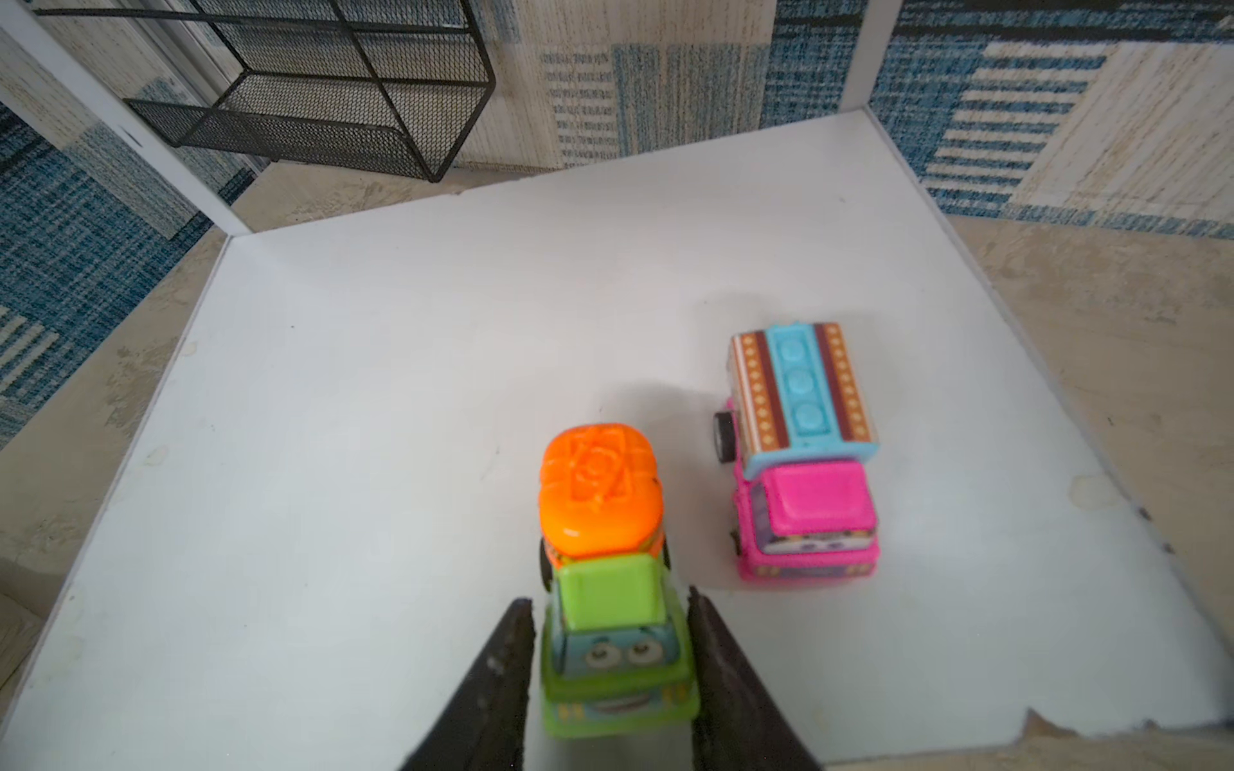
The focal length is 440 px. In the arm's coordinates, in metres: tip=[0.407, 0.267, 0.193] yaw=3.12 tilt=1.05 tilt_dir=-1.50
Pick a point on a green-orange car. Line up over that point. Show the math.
Green-orange car: pixel (612, 567)
Where the gripper would land: (605, 627)
Gap right in the image ≈ 0.005 m
Gap up in the image ≈ 0.007 m
Image right, in the arm's axes = (cos(yaw), sin(yaw)) = (cos(3.12), sin(3.12)) = (-1.000, 0.022)
Image up, in the arm's axes = (-sin(yaw), cos(yaw)) = (-0.022, -1.000)
Move = gap right * image right + gap up * image up = 0.005 * (-1.000, 0.022) + 0.007 * (-0.022, -1.000) = (-0.005, -0.007) m
Target = tip + move = (0.407, 0.267) + (-0.005, -0.007) = (0.402, 0.260) m
Length of the move = sqrt((-0.005)^2 + (-0.007)^2) = 0.009 m
Lined up before the move (within 0.02 m)? 0.009 < 0.02, so yes
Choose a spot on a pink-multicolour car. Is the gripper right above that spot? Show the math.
Pink-multicolour car: pixel (798, 460)
Where the gripper would land: (605, 627)
Gap right in the image ≈ 0.043 m
Gap up in the image ≈ 0.026 m
Image right, in the arm's axes = (cos(yaw), sin(yaw)) = (cos(3.12), sin(3.12)) = (-1.000, 0.022)
Image up, in the arm's axes = (-sin(yaw), cos(yaw)) = (-0.022, -1.000)
Move = gap right * image right + gap up * image up = 0.043 * (-1.000, 0.022) + 0.026 * (-0.022, -1.000) = (-0.044, -0.025) m
Target = tip + move = (0.407, 0.267) + (-0.044, -0.025) = (0.363, 0.242) m
Length of the move = sqrt((-0.044)^2 + (-0.025)^2) = 0.051 m
Lined up (within 0.02 m)? 0.051 >= 0.02, so no
